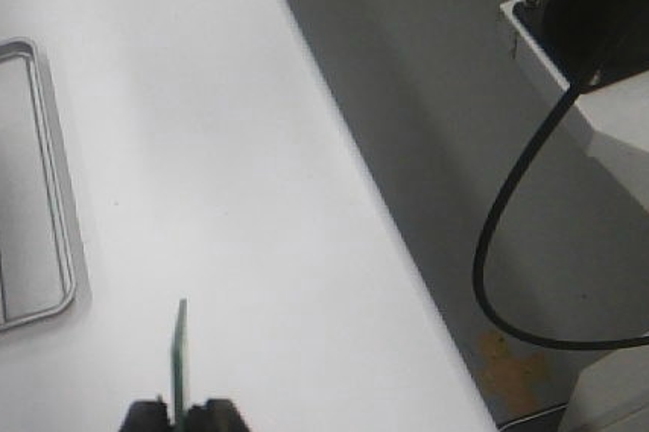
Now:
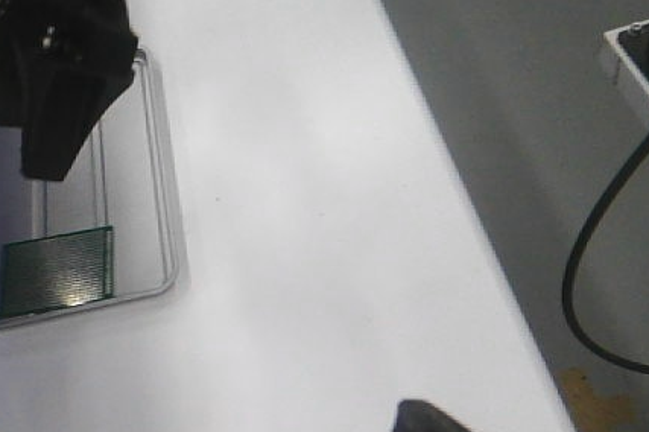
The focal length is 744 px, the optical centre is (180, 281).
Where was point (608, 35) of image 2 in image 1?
[504, 7]
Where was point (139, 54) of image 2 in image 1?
[25, 48]
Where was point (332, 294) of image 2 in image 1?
[242, 300]
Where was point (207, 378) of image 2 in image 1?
[115, 403]
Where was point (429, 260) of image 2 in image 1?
[339, 257]
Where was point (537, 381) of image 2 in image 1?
[456, 379]
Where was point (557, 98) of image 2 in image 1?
[459, 65]
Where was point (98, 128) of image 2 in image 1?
out of view
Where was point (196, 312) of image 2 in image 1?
[100, 331]
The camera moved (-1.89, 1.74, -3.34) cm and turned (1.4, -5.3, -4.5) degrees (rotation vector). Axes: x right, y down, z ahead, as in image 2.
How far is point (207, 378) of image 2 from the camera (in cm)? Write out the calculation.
In image 1: (115, 403)
Lens distortion: small
Corrected for the turn = (115, 403) rotated by (-1.4, 5.3, 4.5) degrees = (174, 418)
Parallax in y = 418 - 378 = 40 px
Pixels from centre = 418 - 281 = 137 px
Depth = (focal length * move down - pixels from centre * move ahead) / parallax = (744 * 1.74 - 137 * (-3.34)) / 40 = (1294.56 - (-457.58)) / 40 = 1752.14 / 40 = 43.8 cm
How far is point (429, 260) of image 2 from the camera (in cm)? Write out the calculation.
In image 1: (339, 257)
Lens distortion: small
Corrected for the turn = (339, 257) rotated by (-1.4, 5.3, 4.5) degrees = (413, 290)
Parallax in y = 290 - 260 = 30 px
Pixels from centre = 290 - 281 = 9 px
Depth = (focal length * move down - pixels from centre * move ahead) / parallax = (744 * 1.74 - 9 * (-3.34)) / 30 = (1294.56 - (-30.06)) / 30 = 1324.62 / 30 = 44.2 cm
